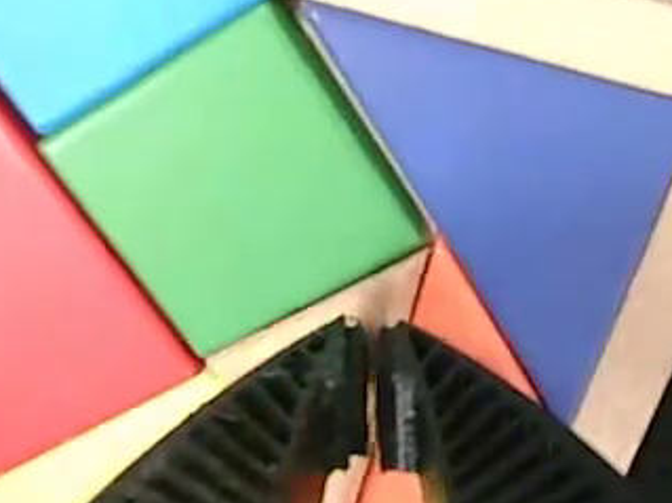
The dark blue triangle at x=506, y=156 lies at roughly 12 cm from the camera.
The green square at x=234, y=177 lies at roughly 13 cm from the camera.
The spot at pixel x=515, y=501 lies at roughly 10 cm from the camera.
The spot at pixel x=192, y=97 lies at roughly 12 cm from the camera.
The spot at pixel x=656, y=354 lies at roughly 13 cm from the camera.
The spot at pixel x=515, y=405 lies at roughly 11 cm from the camera.
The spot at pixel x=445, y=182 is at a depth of 12 cm.
